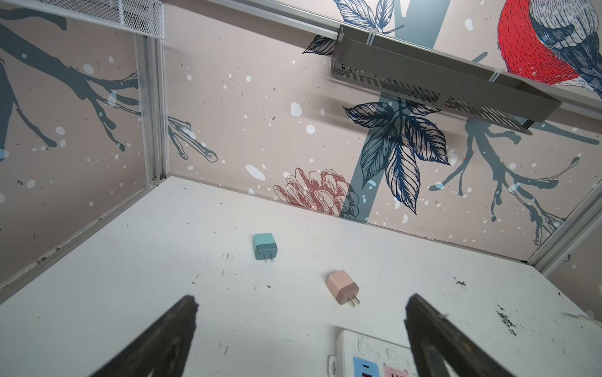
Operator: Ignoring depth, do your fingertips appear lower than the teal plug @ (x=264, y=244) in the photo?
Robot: Yes.
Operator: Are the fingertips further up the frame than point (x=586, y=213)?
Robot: No.
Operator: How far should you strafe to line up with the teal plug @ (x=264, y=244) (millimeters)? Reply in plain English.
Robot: Lining my fingers up with the teal plug @ (x=264, y=244) takes a sideways move of 65 millimeters left.
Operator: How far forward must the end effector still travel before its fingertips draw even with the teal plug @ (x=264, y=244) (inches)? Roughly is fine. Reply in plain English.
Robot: The approach depth from the fingertips to the teal plug @ (x=264, y=244) is about 10 inches.
